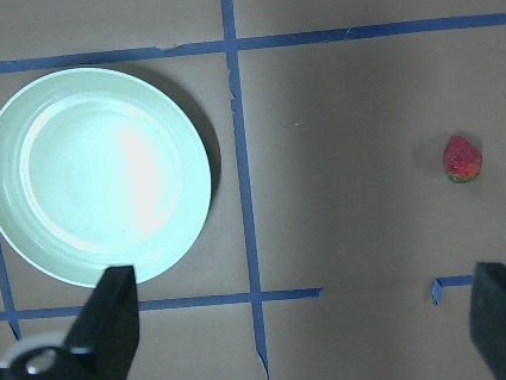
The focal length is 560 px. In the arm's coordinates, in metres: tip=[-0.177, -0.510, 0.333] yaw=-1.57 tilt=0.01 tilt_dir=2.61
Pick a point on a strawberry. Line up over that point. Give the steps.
Strawberry: pixel (461, 155)
Where the gripper would land: (286, 108)
Error right in the picture ≈ 0.146 m
Error up in the picture ≈ -0.039 m
Picture right, in the arm's axes = (cos(yaw), sin(yaw)) = (cos(-1.57), sin(-1.57)) = (0.001, -1.000)
Picture up, in the arm's axes = (-sin(yaw), cos(yaw)) = (1.000, 0.001)
Move = error right × picture right + error up × picture up = 0.146 × (0.001, -1.000) + (-0.039) × (1.000, 0.001) = (-0.039, -0.146) m
Goal = tip + move = (-0.177, -0.510) + (-0.039, -0.146) = (-0.216, -0.656) m
Distance to move = √((-0.039)² + (-0.146)²) = 0.151 m
Lined up before moving (within 0.02 m)? 0.151 ≥ 0.02, so no
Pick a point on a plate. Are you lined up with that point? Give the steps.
Plate: pixel (95, 173)
Where the gripper would land: (286, 108)
Error right in the picture ≈ -0.169 m
Error up in the picture ≈ -0.054 m
Picture right, in the arm's axes = (cos(yaw), sin(yaw)) = (cos(-1.57), sin(-1.57)) = (0.001, -1.000)
Picture up, in the arm's axes = (-sin(yaw), cos(yaw)) = (1.000, 0.001)
Move = error right × picture right + error up × picture up = -0.169 × (0.001, -1.000) + (-0.054) × (1.000, 0.001) = (-0.054, 0.169) m
Goal = tip + move = (-0.177, -0.510) + (-0.054, 0.169) = (-0.231, -0.341) m
Distance to move = √((-0.054)² + 0.169²) = 0.177 m
Lined up (within 0.02 m)? 0.177 ≥ 0.02, so no
